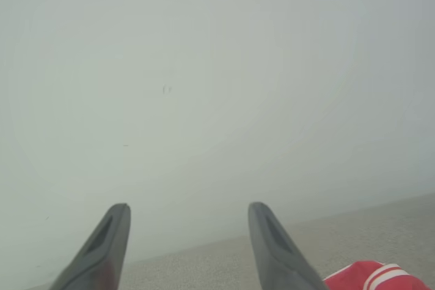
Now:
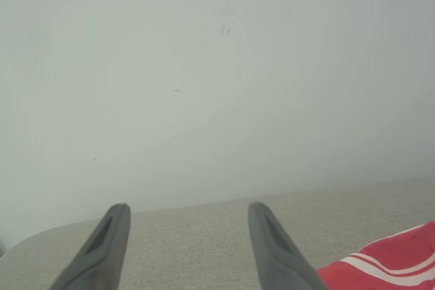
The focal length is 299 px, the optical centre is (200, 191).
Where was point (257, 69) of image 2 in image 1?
[200, 122]
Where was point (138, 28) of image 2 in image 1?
[83, 92]
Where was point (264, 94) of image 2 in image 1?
[209, 144]
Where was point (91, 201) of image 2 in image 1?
[47, 261]
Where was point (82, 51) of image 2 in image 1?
[29, 116]
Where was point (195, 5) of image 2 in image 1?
[136, 68]
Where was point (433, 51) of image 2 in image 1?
[354, 95]
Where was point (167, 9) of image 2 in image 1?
[110, 73]
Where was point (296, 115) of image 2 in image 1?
[241, 160]
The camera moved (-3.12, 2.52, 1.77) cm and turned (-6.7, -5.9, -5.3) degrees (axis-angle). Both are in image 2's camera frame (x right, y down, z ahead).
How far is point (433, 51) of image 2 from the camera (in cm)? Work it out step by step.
Match in image 1: (354, 95)
Lens distortion: too large to triangulate
Depth ≈ 53.9 cm
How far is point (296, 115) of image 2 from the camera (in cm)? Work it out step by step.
Match in image 1: (241, 160)
Lens distortion: small
Without the rotation = (241, 160) rotated by (6.7, 5.9, 5.3) degrees = (278, 129)
Shift in x = 278 - 296 = -18 px
Pixels from centre = 278 - 200 = 78 px
Depth = (focal length * move right - pixels from centre * move ahead) / shift = (299 * (-3.12) - 78 * 1.77) / (-18) = (-932.88 - 138.06) / (-18) = -1070.94 / (-18) = 59.5 cm
